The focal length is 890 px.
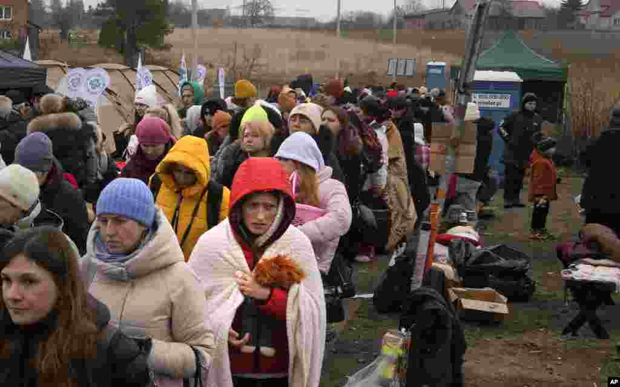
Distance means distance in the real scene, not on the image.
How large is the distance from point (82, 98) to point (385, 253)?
507cm

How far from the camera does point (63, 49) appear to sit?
61969mm

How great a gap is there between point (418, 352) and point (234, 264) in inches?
71.6

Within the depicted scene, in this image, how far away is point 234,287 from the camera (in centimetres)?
402

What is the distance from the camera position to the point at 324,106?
1043 centimetres

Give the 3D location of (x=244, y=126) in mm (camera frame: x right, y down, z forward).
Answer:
(-486, -497, 6543)

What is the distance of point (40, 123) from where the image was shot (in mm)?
7660

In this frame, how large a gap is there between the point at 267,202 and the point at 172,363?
102cm

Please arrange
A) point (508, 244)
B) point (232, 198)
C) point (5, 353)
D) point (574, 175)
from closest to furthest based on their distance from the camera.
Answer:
point (5, 353) → point (232, 198) → point (508, 244) → point (574, 175)

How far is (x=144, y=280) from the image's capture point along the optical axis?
3447 millimetres

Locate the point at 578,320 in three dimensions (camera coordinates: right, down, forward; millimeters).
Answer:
(2383, 1129, 7855)

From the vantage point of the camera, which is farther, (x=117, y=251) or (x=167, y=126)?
(x=167, y=126)

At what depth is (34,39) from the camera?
51.9m

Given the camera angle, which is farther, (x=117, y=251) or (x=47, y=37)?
(x=47, y=37)

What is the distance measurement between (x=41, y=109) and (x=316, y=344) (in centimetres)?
474

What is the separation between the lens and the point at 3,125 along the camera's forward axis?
991 cm

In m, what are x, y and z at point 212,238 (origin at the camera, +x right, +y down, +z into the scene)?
(-0.45, 0.21, 4.13)

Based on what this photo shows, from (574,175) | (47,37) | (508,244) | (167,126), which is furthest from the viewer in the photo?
(47,37)

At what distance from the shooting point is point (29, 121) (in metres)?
8.98

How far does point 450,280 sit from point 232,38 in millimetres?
68109

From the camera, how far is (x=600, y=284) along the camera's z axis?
7582 mm

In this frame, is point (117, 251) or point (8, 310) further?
point (117, 251)

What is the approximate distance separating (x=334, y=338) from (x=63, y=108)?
3.16m
